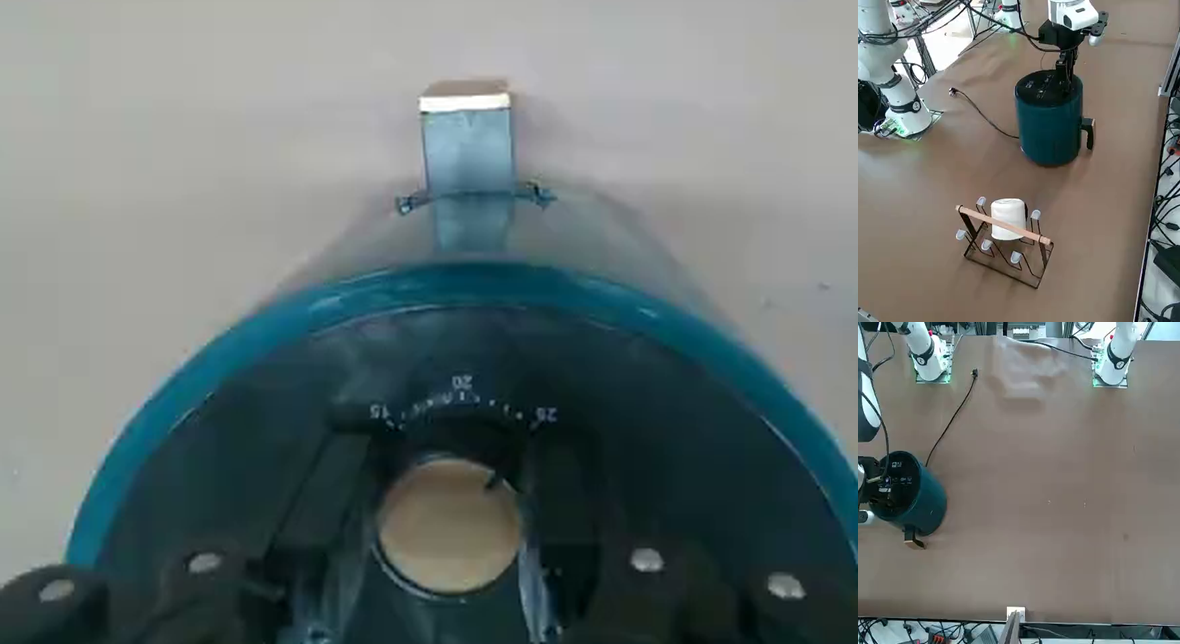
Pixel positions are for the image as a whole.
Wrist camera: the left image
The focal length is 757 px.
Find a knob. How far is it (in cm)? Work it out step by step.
Location: (452, 522)
Edge pixels: (398, 479), (502, 571)
Apparent size = √((502 - 398)² + (571 - 479)²) = 139 px
Actual size ≈ 3.0 cm
Depth = focal length · actual size / apparent size = 757 · 3.0 / 139 = 16.3 cm
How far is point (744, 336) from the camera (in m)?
0.434
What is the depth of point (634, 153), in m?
0.424
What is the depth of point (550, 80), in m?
0.420
